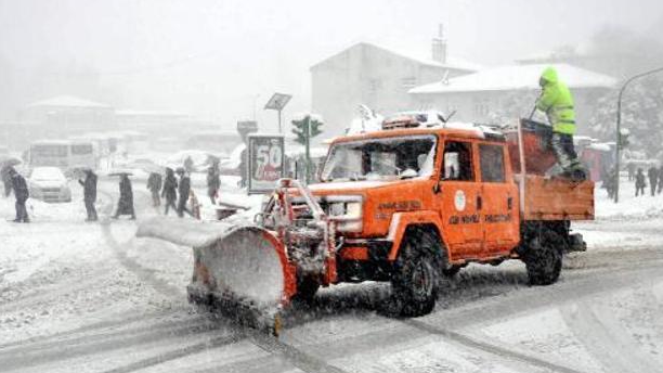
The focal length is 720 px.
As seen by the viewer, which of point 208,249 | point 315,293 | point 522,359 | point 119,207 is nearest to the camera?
point 522,359

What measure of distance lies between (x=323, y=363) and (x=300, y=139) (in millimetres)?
11680

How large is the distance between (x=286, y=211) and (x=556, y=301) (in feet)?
13.2

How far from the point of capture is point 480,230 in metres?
9.53

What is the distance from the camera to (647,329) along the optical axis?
8055 millimetres

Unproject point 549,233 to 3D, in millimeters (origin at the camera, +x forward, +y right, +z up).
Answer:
(11066, 3378, -729)

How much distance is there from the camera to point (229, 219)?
10.7 m

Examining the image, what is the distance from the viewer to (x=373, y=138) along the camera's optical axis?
9.52m

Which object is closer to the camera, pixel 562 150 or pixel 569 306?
pixel 569 306

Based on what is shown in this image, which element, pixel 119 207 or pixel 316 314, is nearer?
pixel 316 314

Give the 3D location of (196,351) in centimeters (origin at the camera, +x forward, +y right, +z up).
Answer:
(702, -132, -162)

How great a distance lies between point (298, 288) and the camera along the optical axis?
31.0ft

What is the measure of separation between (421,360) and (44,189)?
1061 inches

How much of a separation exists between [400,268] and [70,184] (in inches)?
1661

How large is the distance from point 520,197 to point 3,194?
98.9ft

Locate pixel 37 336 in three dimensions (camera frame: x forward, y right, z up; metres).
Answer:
(7.89, -3.24, -1.65)

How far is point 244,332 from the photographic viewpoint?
308 inches

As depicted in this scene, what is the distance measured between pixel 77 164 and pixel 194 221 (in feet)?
112

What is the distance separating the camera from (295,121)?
17.7 metres

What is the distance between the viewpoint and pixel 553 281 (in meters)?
11.0

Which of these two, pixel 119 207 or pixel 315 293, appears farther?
pixel 119 207

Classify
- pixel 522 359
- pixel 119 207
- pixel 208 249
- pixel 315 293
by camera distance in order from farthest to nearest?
pixel 119 207 > pixel 315 293 > pixel 208 249 > pixel 522 359

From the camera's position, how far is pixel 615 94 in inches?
2603
